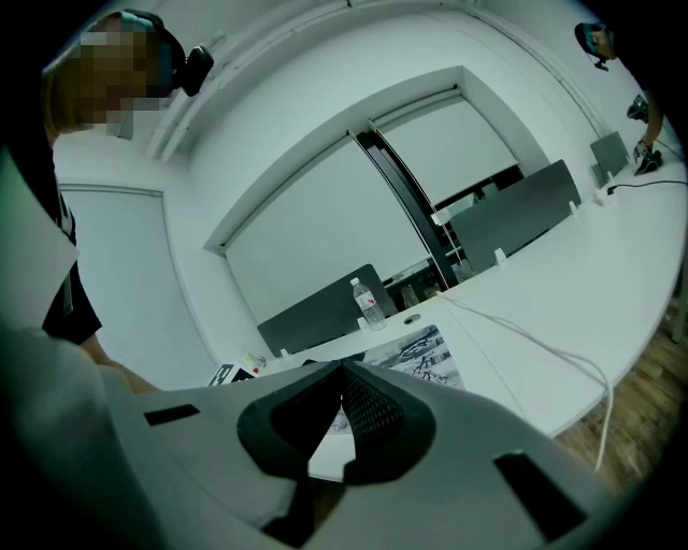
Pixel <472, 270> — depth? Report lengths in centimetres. 54 centimetres
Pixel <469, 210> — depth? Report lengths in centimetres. 50 centimetres
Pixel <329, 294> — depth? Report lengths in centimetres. 74 centimetres
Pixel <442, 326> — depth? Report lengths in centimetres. 40 centimetres
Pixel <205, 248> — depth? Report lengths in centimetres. 106 centimetres
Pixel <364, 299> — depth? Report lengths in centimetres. 61 centimetres
